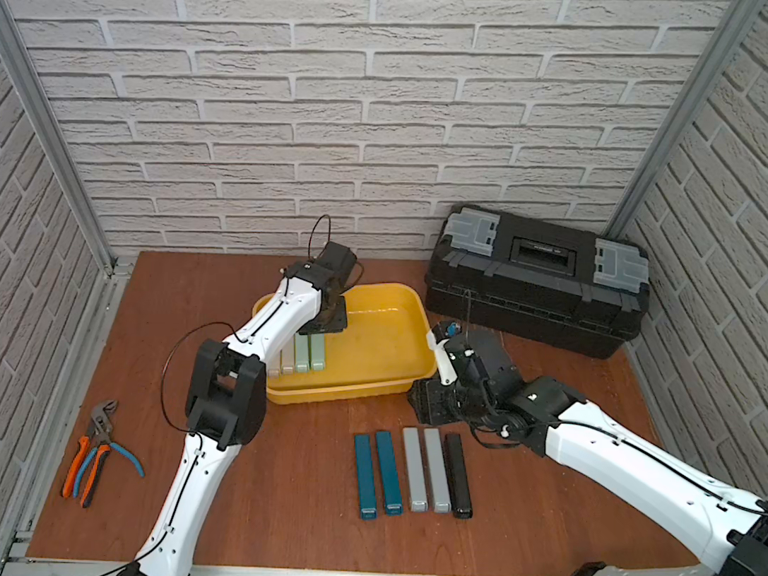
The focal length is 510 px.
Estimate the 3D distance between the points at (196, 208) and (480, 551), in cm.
89.0
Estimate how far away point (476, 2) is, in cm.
82.8
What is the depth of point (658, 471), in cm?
48.3
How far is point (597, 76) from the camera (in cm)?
92.3
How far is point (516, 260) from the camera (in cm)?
99.2
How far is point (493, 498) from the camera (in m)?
0.886
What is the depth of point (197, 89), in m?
0.947
